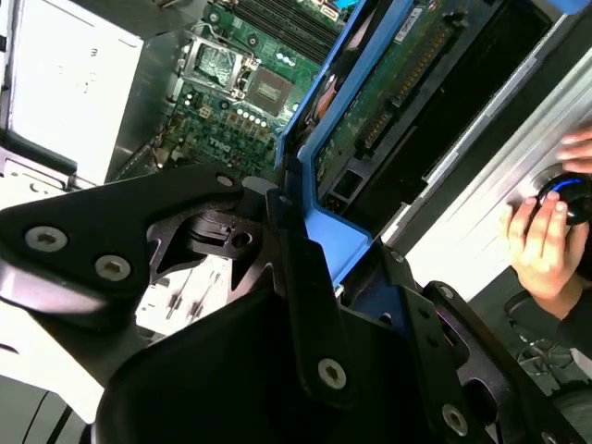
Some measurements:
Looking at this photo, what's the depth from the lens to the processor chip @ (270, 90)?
Maybe 39.8 centimetres.
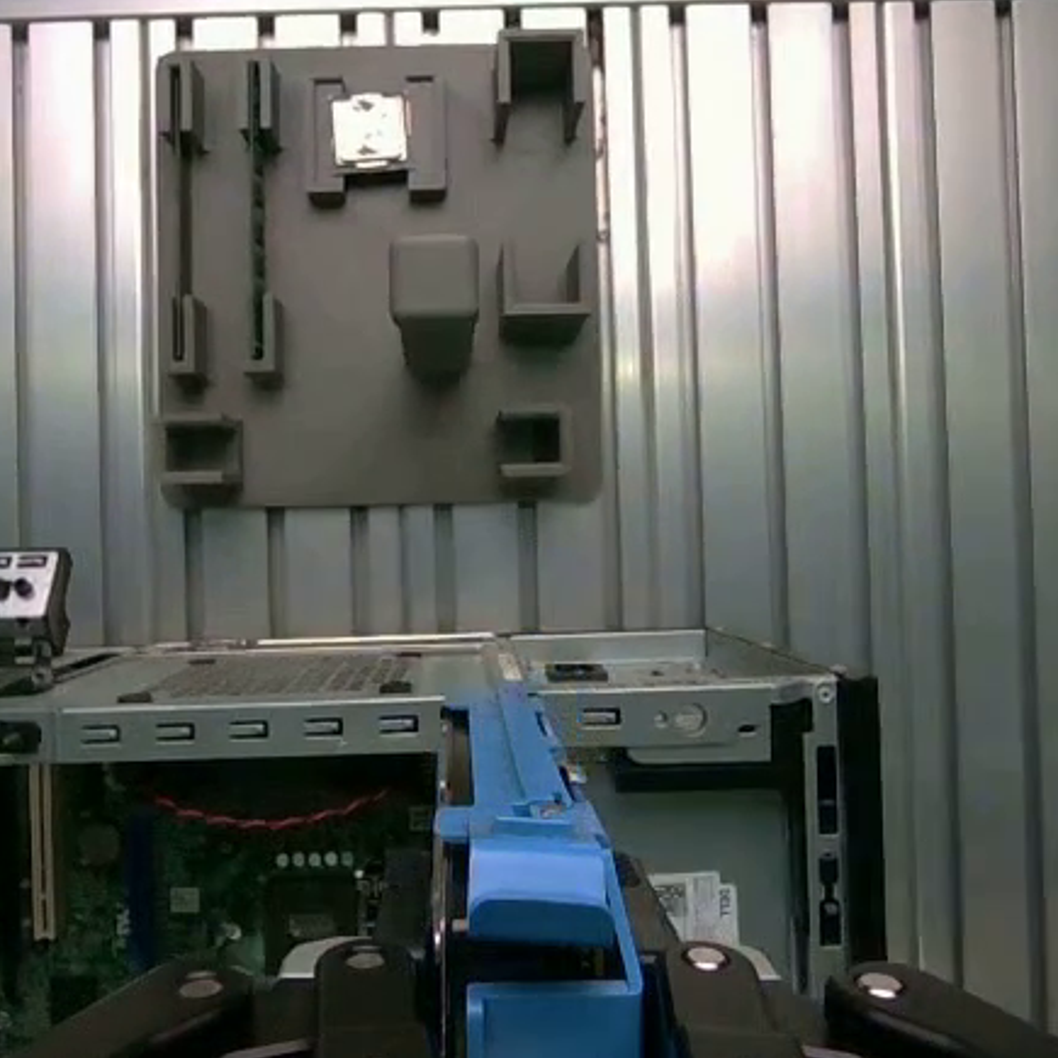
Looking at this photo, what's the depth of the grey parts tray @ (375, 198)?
Maybe 45.3 centimetres.
